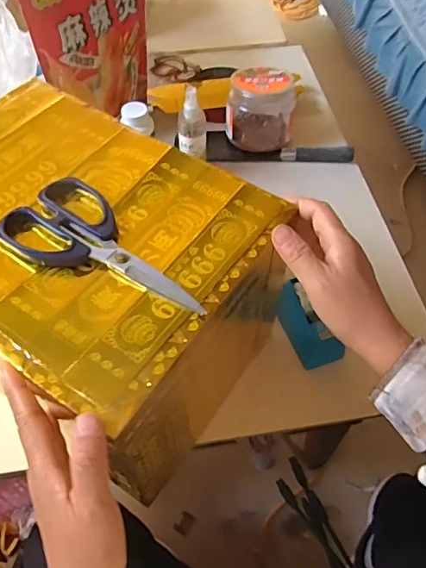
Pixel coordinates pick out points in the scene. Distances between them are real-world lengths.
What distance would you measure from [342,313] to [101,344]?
18.7 centimetres

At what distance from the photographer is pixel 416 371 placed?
0.37 m

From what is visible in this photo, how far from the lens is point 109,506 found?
306 mm

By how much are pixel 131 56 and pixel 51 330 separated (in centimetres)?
56.1

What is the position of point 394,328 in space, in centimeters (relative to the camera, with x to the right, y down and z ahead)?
(14.4, 3.6, 38.7)

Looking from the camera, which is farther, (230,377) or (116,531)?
(230,377)

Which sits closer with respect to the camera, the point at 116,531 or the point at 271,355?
the point at 116,531

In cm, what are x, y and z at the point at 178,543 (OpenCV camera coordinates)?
(-7.0, 51.9, 96.4)

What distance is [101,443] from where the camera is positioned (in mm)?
310

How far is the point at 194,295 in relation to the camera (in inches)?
15.01

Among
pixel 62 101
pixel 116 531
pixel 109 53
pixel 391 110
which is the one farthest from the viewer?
pixel 391 110

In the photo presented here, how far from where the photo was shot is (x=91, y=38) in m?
0.70

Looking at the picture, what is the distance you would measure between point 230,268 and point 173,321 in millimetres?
67

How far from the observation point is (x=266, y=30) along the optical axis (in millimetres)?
1095

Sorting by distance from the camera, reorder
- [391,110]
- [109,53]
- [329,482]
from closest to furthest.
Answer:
1. [109,53]
2. [329,482]
3. [391,110]

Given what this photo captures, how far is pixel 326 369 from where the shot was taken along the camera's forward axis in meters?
0.60

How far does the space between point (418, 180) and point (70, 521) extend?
1.44 m

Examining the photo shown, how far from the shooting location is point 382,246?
0.72 metres

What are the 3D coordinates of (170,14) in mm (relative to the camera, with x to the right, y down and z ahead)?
(-99, -626, 1160)

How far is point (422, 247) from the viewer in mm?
1486

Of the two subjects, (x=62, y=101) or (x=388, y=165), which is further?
(x=388, y=165)

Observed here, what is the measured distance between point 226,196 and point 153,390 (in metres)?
0.19

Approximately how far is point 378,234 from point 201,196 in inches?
15.17
